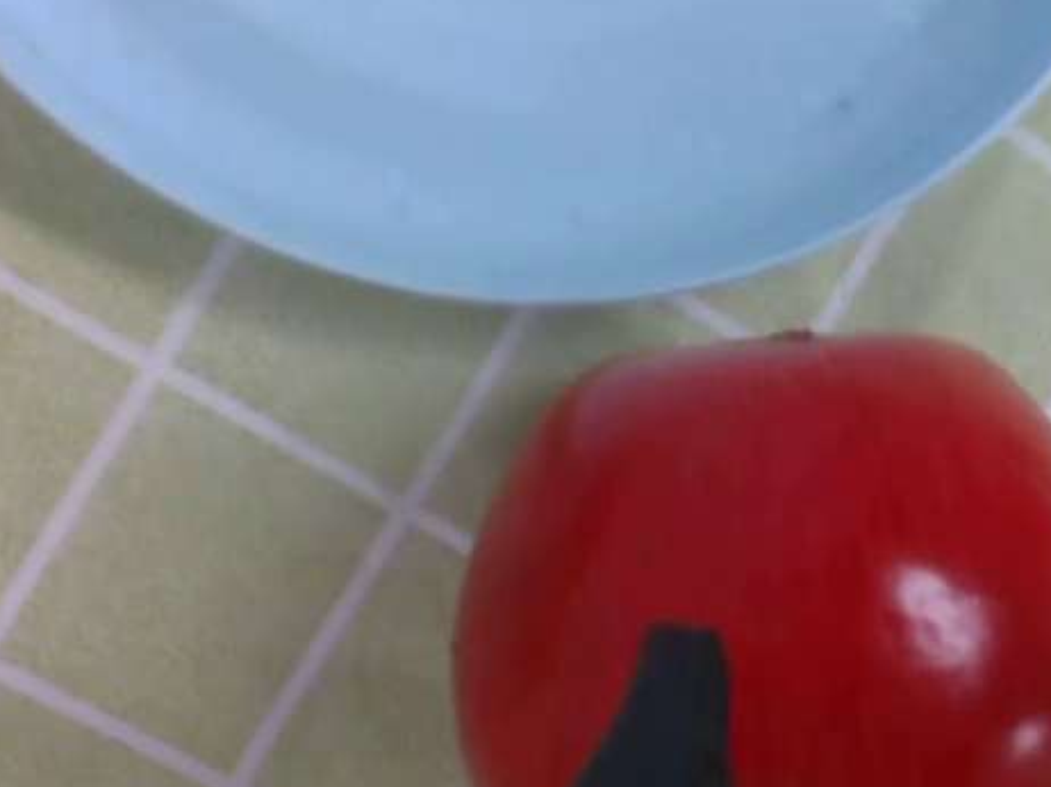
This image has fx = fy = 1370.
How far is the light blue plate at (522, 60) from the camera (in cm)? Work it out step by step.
Physical size ≈ 13.0 cm
Opposite edges: (21, 90), (1038, 90)
Apparent size = 1038 - 21 = 1017 px
Depth = focal length * physical size / apparent size = 1370 * 13.0 / 1017 = 17.5 cm
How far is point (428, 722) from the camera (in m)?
0.203
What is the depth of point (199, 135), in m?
0.176
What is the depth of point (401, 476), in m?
0.198
